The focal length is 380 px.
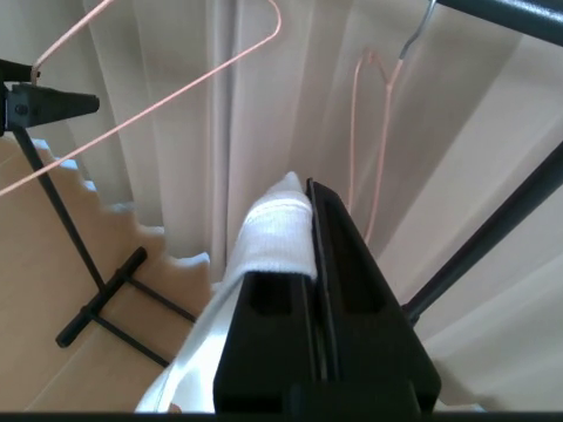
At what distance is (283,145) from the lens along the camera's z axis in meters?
0.777

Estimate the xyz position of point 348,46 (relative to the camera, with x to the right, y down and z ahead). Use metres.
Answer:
(0.097, -0.239, 0.550)

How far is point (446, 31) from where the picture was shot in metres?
0.476

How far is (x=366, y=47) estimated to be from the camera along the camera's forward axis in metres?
0.539

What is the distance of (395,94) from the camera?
578 mm

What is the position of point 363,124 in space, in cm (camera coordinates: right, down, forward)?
(13.9, -14.7, 65.0)

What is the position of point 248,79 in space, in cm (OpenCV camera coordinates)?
(-5.7, -22.6, 64.6)

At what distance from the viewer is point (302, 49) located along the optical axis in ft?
1.908

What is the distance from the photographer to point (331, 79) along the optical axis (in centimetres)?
60.7

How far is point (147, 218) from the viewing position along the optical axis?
132.3 cm

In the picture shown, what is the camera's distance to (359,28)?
522 mm

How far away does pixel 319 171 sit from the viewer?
804 millimetres
